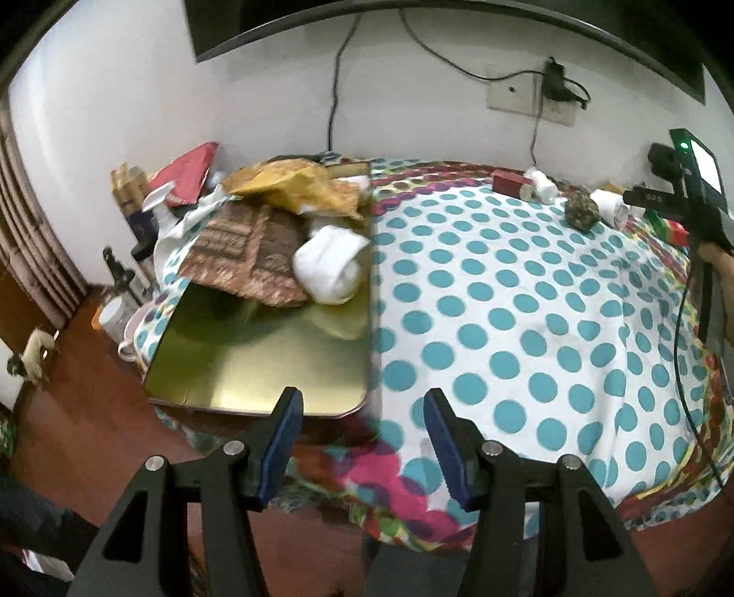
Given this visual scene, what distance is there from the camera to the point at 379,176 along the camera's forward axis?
427 millimetres

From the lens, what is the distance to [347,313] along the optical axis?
23.2 centimetres

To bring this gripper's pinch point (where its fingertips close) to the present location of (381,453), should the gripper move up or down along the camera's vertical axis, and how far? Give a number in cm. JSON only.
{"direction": "down", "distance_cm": 4.9}

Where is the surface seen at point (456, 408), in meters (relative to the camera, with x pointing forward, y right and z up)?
(0.170, 0.061, -0.060)

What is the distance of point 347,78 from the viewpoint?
37.7 cm

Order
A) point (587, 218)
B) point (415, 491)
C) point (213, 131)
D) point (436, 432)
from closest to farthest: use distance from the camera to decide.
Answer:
1. point (436, 432)
2. point (415, 491)
3. point (587, 218)
4. point (213, 131)

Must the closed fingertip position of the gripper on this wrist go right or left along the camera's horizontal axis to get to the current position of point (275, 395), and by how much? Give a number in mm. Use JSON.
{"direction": "left", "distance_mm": 64}

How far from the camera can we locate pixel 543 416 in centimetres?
15.4

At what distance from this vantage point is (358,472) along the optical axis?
0.151 meters

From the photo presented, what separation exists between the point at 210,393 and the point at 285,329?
8.3cm

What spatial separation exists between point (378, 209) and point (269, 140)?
36.9 cm

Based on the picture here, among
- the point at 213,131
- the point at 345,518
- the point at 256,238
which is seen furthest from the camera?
the point at 345,518

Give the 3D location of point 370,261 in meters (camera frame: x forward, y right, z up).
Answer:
(0.192, 0.005, 0.038)

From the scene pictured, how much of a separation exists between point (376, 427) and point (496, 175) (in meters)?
0.375

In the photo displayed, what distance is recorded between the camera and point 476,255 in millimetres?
268

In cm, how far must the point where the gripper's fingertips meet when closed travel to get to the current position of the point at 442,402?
4.3

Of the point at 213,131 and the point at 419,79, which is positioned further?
the point at 213,131

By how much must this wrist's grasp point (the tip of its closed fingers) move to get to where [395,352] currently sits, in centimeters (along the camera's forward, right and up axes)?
(7.5, 2.4, 0.8)

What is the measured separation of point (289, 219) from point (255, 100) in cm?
42.7

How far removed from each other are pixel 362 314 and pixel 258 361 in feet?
0.306

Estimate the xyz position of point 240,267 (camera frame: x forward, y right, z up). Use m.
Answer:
(0.220, -0.103, 0.041)

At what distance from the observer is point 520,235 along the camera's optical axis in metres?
0.285

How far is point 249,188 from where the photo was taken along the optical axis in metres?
0.222

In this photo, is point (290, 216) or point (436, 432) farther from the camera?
point (290, 216)

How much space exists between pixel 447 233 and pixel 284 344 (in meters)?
0.212

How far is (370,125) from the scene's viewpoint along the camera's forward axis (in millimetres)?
445

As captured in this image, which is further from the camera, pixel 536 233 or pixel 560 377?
pixel 536 233
